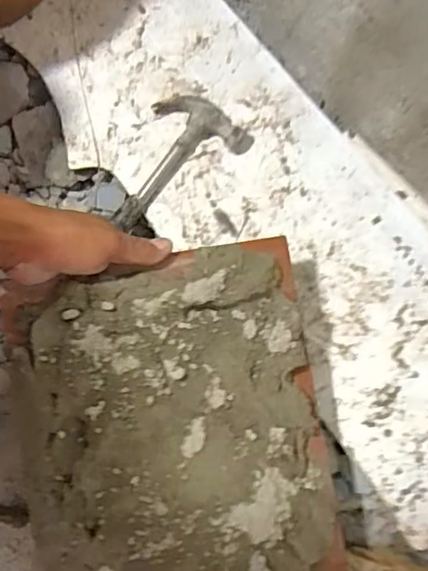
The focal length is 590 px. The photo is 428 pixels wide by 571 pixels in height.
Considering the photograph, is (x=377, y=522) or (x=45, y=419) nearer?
(x=45, y=419)

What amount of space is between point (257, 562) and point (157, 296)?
0.765 feet

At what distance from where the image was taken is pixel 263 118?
0.623 meters

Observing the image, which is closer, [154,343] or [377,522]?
[154,343]

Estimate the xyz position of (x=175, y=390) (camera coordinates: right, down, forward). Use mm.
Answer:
(-35, 85, 488)

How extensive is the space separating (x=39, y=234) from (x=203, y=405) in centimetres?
19.3

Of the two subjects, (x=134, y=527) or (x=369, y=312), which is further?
(x=369, y=312)

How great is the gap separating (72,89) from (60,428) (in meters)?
0.374

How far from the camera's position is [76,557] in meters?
0.460

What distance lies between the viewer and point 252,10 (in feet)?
2.211

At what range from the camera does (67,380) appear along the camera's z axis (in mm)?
455

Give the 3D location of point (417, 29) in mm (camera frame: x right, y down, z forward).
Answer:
(158, -205, 484)

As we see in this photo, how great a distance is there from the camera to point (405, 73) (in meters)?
0.529

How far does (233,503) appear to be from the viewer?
502 millimetres

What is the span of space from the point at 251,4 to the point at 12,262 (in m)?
0.435

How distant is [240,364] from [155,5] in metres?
0.413

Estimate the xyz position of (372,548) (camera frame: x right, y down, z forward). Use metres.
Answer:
(0.139, 0.240, 0.591)

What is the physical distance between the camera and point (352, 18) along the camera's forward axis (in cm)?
53.9

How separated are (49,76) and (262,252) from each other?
1.073 ft

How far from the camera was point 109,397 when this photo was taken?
467 millimetres

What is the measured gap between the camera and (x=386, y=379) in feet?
1.931
